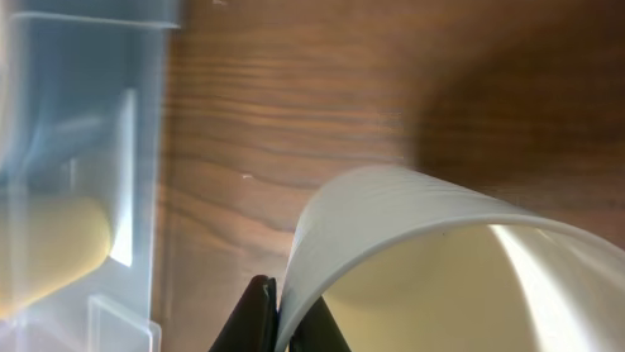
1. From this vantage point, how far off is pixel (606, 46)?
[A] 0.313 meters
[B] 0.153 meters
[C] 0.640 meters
B
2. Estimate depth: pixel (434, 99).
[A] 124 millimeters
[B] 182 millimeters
B
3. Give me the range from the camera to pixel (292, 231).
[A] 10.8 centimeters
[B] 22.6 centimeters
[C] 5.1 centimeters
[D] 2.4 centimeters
B
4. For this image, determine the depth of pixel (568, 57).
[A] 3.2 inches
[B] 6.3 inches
B
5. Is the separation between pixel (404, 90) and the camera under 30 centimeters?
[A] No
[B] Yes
B
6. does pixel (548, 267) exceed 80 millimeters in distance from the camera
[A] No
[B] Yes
B
